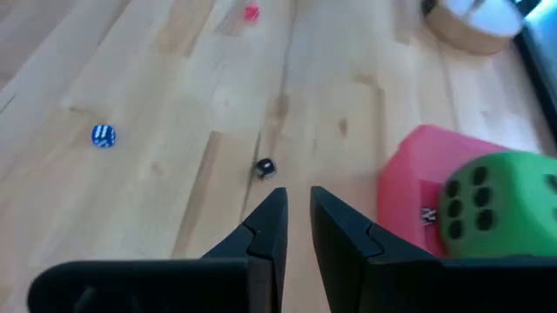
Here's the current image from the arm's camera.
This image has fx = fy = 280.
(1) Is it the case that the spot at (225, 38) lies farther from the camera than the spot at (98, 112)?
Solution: yes
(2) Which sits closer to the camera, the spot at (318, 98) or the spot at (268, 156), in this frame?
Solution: the spot at (268, 156)
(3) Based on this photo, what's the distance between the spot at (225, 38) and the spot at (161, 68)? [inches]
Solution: 3.2 inches
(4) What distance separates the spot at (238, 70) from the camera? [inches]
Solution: 11.9 inches
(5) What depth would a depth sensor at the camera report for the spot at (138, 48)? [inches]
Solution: 11.4 inches
